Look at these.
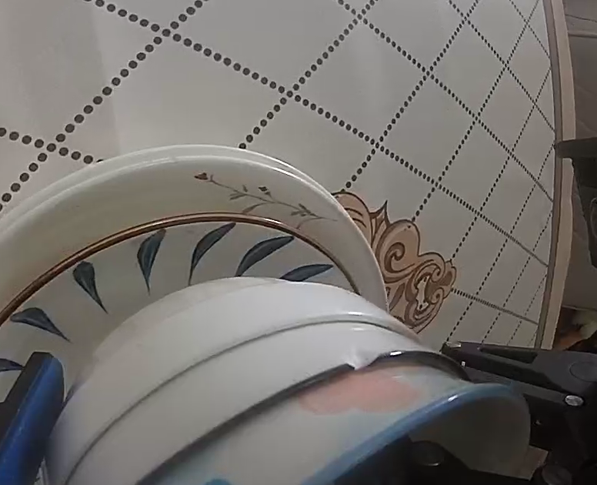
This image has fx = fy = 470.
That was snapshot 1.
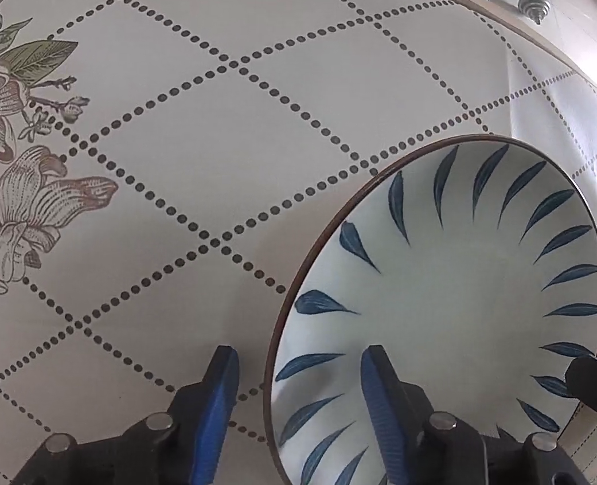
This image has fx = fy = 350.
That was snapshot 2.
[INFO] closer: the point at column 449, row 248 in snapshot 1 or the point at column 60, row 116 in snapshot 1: the point at column 60, row 116 in snapshot 1
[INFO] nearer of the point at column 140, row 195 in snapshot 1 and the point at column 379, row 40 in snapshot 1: the point at column 140, row 195 in snapshot 1
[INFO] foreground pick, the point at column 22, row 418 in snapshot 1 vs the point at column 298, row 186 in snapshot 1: the point at column 22, row 418 in snapshot 1
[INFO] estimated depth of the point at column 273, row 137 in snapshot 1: 20.7 centimetres
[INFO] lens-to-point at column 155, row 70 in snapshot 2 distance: 11.4 centimetres
